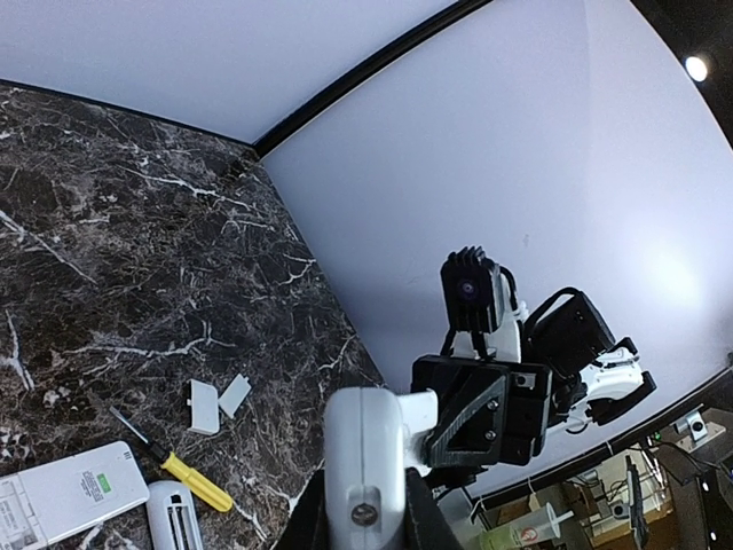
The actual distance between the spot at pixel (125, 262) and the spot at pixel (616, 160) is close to 86 centimetres.
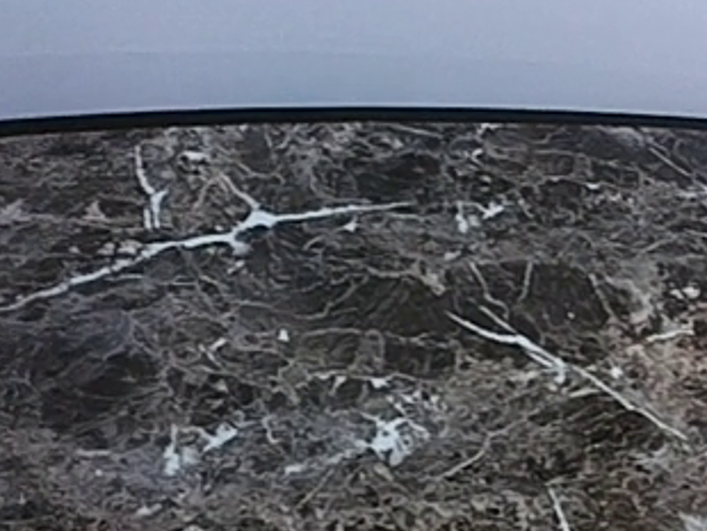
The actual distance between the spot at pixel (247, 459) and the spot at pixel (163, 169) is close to 20 centimetres.
